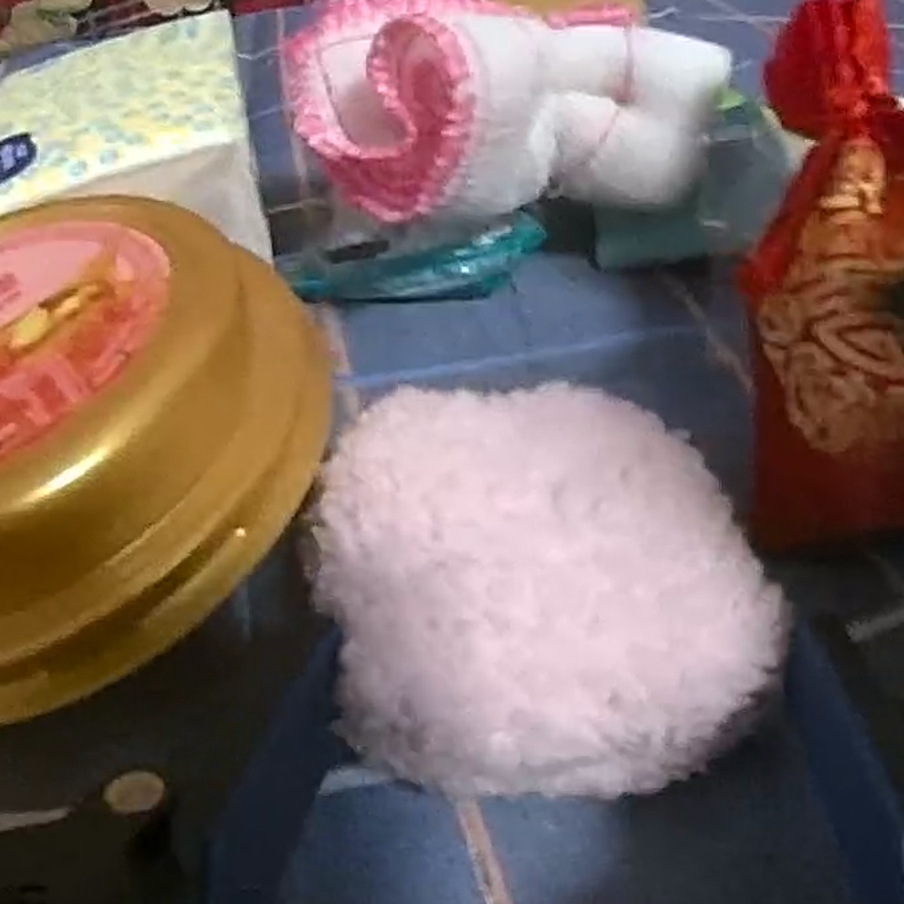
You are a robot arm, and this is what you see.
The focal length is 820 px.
**If you widened the canvas to add room next to the fluffy pink puff on the side away from the yellow tissue pack, which edge would you extend, right or left?
[A] right
[B] left**
A

**If the fluffy pink puff and the yellow tissue pack were lined up directly in front of the lens without changing how far each is from it, which would stay fully visible, the yellow tissue pack or the fluffy pink puff?
[A] the fluffy pink puff
[B] the yellow tissue pack**
A

**To find the yellow tissue pack in the image after spotting the fluffy pink puff, should I look right or left?
[A] left
[B] right**
A

**Suppose the gripper picks items starting from the bottom of the frame and working up. Which of the yellow tissue pack or the fluffy pink puff does it pick first?
[A] the yellow tissue pack
[B] the fluffy pink puff**
B

**Rotating the picture 90 degrees counterclockwise, which would sit farther left, the fluffy pink puff or the yellow tissue pack?
[A] the fluffy pink puff
[B] the yellow tissue pack**
B

